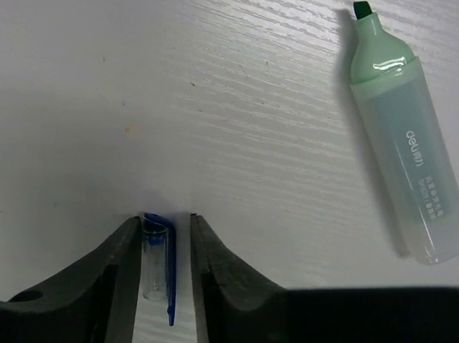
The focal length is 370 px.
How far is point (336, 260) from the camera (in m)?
0.157
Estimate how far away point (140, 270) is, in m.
0.145
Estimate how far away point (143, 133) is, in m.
0.143
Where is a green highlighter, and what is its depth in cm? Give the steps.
Position in the image: (403, 160)
Edges: (363, 1), (441, 261)
Apparent size = sqrt((441 - 363)^2 + (261 - 1)^2) = 271 px
Real size ≈ 10.4 cm
Distance = focal length * real size / apparent size = 370 * 10.4 / 271 = 14.2 cm
